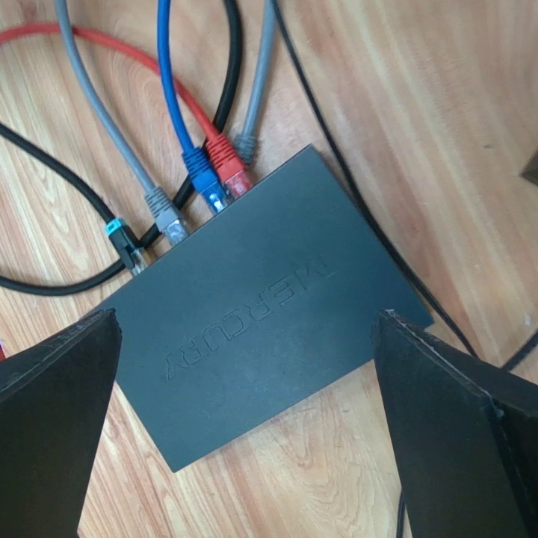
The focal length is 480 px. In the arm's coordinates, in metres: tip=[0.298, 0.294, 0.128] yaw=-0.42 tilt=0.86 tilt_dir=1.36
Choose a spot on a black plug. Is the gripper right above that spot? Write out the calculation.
Black plug: at (124, 243)
Going straight down, the gripper lands at: (289, 294)
Gap right in the image ≈ -0.092 m
Gap up in the image ≈ 0.026 m
Image right, in the arm's axes = (cos(yaw), sin(yaw)) = (cos(-0.42), sin(-0.42)) = (0.913, -0.408)
Image up, in the arm's axes = (-sin(yaw), cos(yaw)) = (0.408, 0.913)
Move = gap right × image right + gap up × image up = -0.092 × (0.913, -0.408) + 0.026 × (0.408, 0.913) = (-0.073, 0.061) m
New position = tip + move = (0.298, 0.294) + (-0.073, 0.061) = (0.225, 0.355) m
Distance to move = √((-0.073)² + 0.061²) = 0.095 m
Lined up (within 0.02 m)? 0.095 ≥ 0.02, so no
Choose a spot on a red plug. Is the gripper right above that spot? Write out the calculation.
Red plug: at (227, 152)
Going straight down, the gripper lands at: (289, 294)
Gap right in the image ≈ -0.031 m
Gap up in the image ≈ 0.070 m
Image right, in the arm's axes = (cos(yaw), sin(yaw)) = (cos(-0.42), sin(-0.42)) = (0.913, -0.408)
Image up, in the arm's axes = (-sin(yaw), cos(yaw)) = (0.408, 0.913)
Move = gap right × image right + gap up × image up = -0.031 × (0.913, -0.408) + 0.070 × (0.408, 0.913) = (0.000, 0.077) m
New position = tip + move = (0.298, 0.294) + (0.000, 0.077) = (0.298, 0.371) m
Distance to move = √(0.000² + 0.077²) = 0.077 m
Lined up (within 0.02 m)? 0.077 ≥ 0.02, so no
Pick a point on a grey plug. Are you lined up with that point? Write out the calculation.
Grey plug: at (164, 215)
Going straight down, the gripper lands at: (289, 294)
Gap right in the image ≈ -0.067 m
Gap up in the image ≈ 0.040 m
Image right, in the arm's axes = (cos(yaw), sin(yaw)) = (cos(-0.42), sin(-0.42)) = (0.913, -0.408)
Image up, in the arm's axes = (-sin(yaw), cos(yaw)) = (0.408, 0.913)
Move = gap right × image right + gap up × image up = -0.067 × (0.913, -0.408) + 0.040 × (0.408, 0.913) = (-0.045, 0.064) m
New position = tip + move = (0.298, 0.294) + (-0.045, 0.064) = (0.253, 0.358) m
Distance to move = √((-0.045)² + 0.064²) = 0.078 m
Lined up (within 0.02 m)? 0.078 ≥ 0.02, so no
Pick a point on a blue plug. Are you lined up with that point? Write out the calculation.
Blue plug: at (205, 181)
Going straight down, the gripper lands at: (289, 294)
Gap right in the image ≈ -0.043 m
Gap up in the image ≈ 0.056 m
Image right, in the arm's axes = (cos(yaw), sin(yaw)) = (cos(-0.42), sin(-0.42)) = (0.913, -0.408)
Image up, in the arm's axes = (-sin(yaw), cos(yaw)) = (0.408, 0.913)
Move = gap right × image right + gap up × image up = -0.043 × (0.913, -0.408) + 0.056 × (0.408, 0.913) = (-0.016, 0.069) m
New position = tip + move = (0.298, 0.294) + (-0.016, 0.069) = (0.282, 0.363) m
Distance to move = √((-0.016)² + 0.069²) = 0.071 m
Lined up (within 0.02 m)? 0.071 ≥ 0.02, so no
